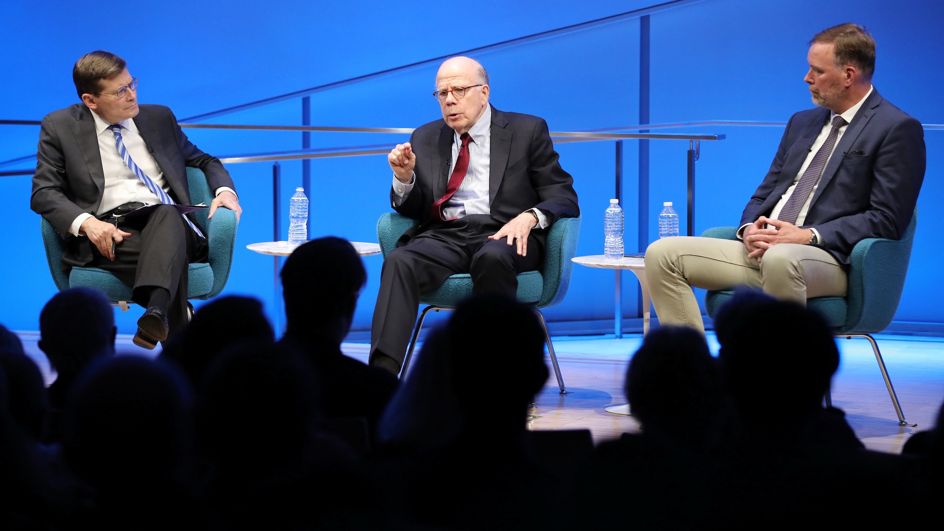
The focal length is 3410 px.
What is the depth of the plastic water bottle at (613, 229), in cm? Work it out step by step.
Endpoints: (614, 198), (613, 260)
True size: about 21.5 cm
Size in the image = sqrt((614 - 613)^2 + (260 - 198)^2) = 62 px
Depth = focal length * true size / size in the image = 3410 * 21.5 / 62 = 1182.5 cm
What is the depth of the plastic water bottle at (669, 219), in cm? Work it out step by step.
Endpoints: (668, 201), (669, 236)
True size: about 12.5 cm
Size in the image = sqrt((669 - 668)^2 + (236 - 201)^2) = 35 px
Depth = focal length * true size / size in the image = 3410 * 12.5 / 35 = 1217.9 cm
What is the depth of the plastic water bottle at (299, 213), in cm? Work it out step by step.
Endpoints: (299, 187), (296, 246)
True size: about 21.1 cm
Size in the image = sqrt((299 - 296)^2 + (246 - 187)^2) = 59 px
Depth = focal length * true size / size in the image = 3410 * 21.1 / 59 = 1219.5 cm
